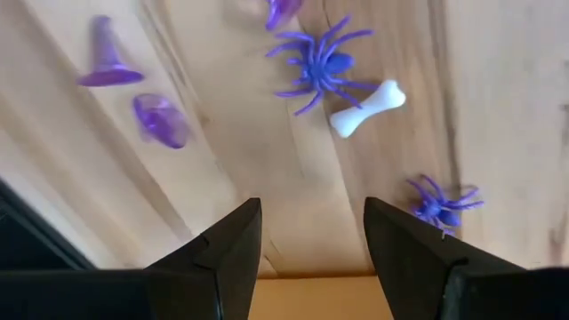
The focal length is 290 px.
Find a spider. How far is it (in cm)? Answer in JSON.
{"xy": [322, 60], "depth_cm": 9.1}
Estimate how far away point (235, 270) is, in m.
0.07
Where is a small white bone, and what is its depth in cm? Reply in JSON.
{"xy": [366, 107], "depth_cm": 9.7}
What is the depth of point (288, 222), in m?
0.14
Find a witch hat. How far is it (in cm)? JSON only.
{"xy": [108, 64], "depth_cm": 10.5}
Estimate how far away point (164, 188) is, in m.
0.14
